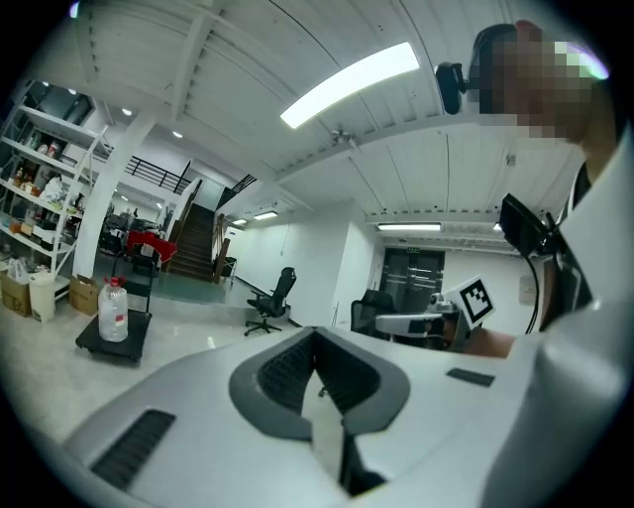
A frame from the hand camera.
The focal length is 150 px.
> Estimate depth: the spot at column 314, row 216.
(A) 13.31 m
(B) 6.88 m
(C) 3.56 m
(C)
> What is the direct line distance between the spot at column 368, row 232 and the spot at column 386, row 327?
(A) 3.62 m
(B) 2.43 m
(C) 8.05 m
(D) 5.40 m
(A)
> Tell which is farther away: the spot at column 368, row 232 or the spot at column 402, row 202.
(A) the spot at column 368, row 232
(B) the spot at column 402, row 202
(A)
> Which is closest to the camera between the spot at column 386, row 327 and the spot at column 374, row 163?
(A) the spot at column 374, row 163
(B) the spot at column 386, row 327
(B)
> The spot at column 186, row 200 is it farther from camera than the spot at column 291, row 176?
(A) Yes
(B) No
(A)
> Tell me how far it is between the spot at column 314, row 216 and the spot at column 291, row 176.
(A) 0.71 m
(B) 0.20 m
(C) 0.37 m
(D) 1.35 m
(D)
